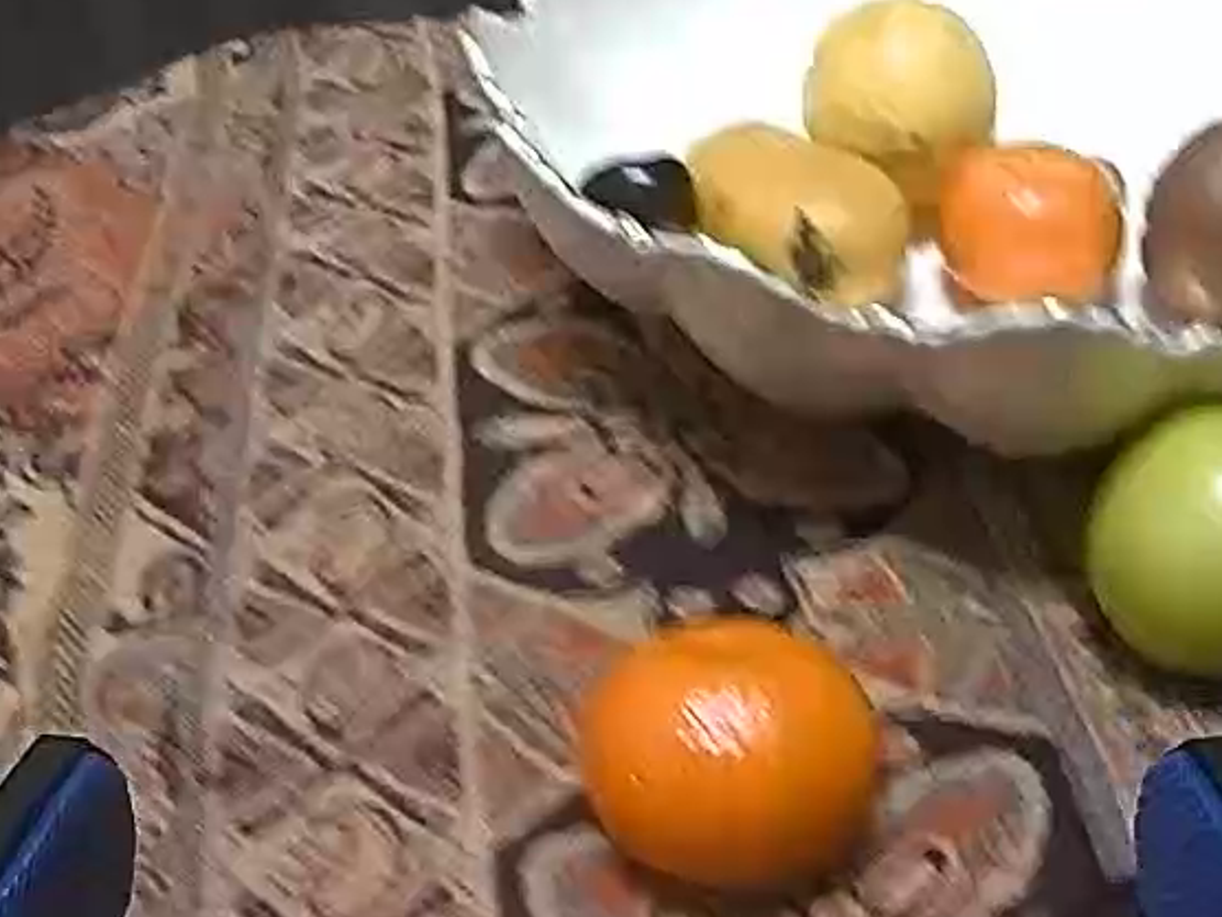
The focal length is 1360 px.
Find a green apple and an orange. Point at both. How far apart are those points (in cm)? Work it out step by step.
Green apple: pixel (1205, 515), depth ~ 21.9 cm
Orange: pixel (730, 753), depth ~ 19.5 cm
Offset in the image plane ~ 9.0 cm
Depth offset = 21.9 - 19.5 = 2.4 cm
Total distance = sqrt(offset in the image plane**2 + depth offset**2) = sqrt(9.0**2 + 2.4**2) = 9.3 cm
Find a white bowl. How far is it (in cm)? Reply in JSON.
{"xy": [1132, 9], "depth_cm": 41.2}
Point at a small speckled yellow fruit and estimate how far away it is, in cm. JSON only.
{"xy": [900, 78], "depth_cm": 32.9}
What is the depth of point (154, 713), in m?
0.243
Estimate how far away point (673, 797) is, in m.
0.194
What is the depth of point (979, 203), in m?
0.307
